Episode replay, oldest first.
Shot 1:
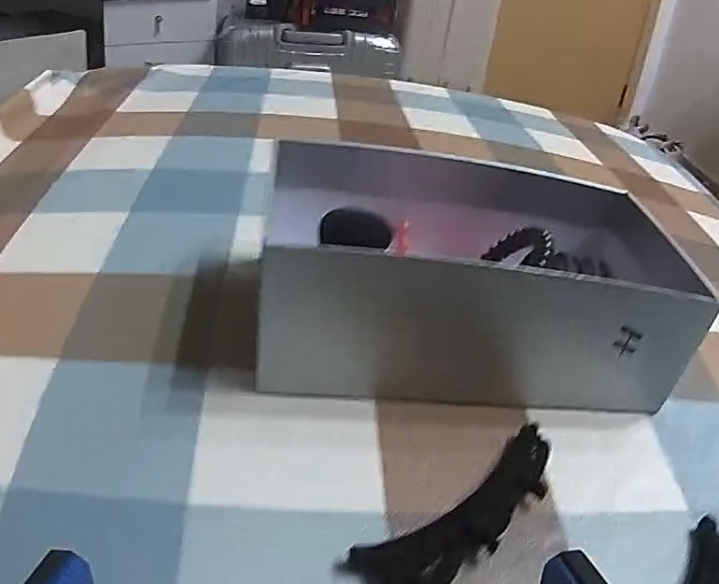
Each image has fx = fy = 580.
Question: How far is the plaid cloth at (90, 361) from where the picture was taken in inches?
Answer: 8.3 inches

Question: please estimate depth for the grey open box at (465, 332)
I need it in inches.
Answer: 7.9 inches

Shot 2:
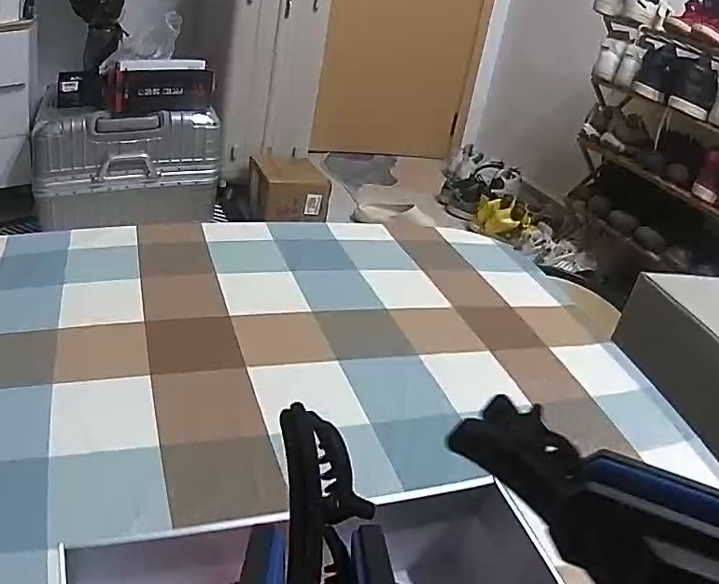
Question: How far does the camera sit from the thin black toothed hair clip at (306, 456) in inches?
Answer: 4.9 inches

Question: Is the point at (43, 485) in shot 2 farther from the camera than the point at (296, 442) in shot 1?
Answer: yes

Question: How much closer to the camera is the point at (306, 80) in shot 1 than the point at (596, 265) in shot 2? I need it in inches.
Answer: 42.5 inches

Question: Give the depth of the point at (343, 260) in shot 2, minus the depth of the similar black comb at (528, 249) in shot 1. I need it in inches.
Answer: 11.3 inches

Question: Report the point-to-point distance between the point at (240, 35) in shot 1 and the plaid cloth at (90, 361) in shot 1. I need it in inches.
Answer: 53.2 inches

